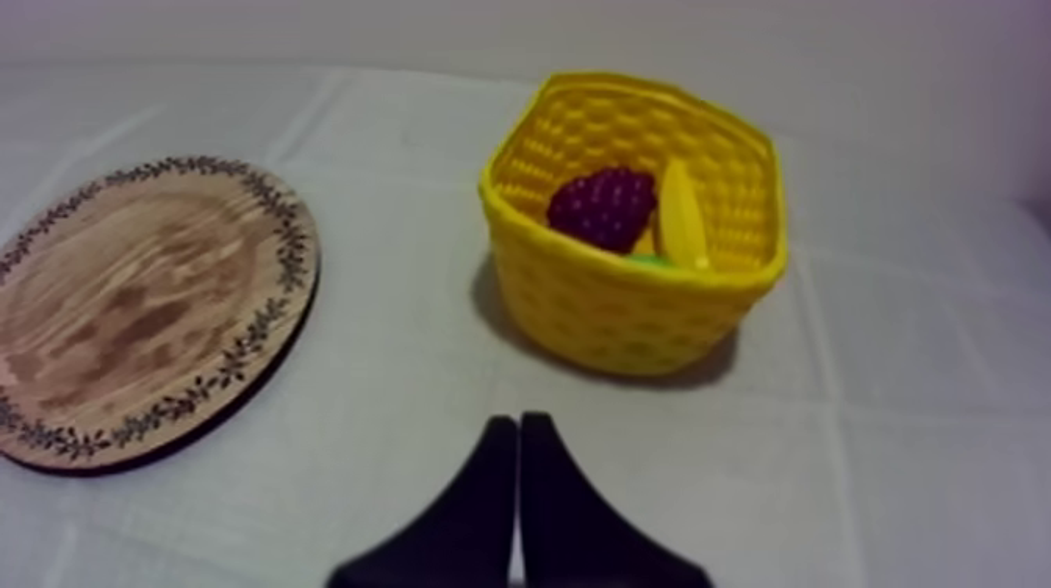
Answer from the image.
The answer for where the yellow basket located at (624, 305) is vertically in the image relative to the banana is down.
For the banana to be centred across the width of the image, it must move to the left.
